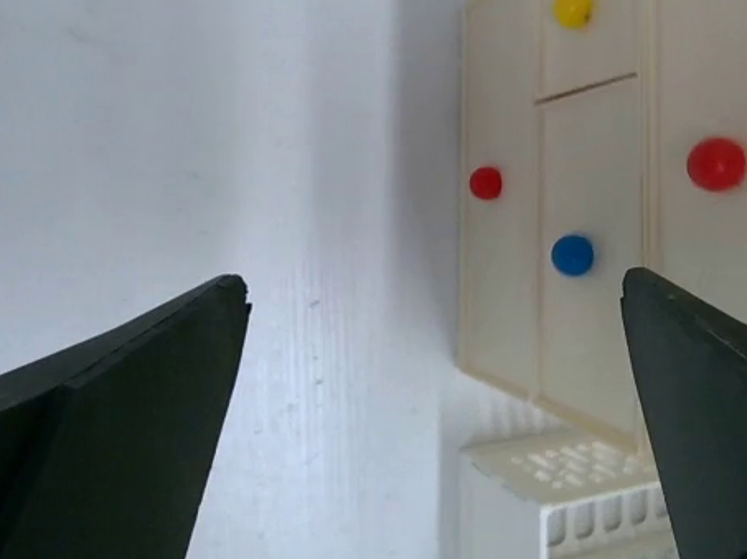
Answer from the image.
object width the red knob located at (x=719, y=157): 0.7 inches
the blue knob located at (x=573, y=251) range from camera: 11.2 inches
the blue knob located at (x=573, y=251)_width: 0.7 inches
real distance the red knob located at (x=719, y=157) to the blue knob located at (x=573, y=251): 3.4 inches
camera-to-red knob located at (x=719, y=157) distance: 8.5 inches
